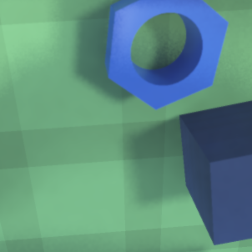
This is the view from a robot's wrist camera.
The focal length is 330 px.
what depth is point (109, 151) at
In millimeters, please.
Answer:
102 mm
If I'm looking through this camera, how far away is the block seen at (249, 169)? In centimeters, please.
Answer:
7.8 cm
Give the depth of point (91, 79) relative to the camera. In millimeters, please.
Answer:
91 mm
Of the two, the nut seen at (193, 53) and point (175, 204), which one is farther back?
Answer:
Point (175, 204)
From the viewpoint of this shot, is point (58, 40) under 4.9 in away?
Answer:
Yep
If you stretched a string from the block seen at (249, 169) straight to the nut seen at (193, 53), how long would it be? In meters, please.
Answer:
0.031 m
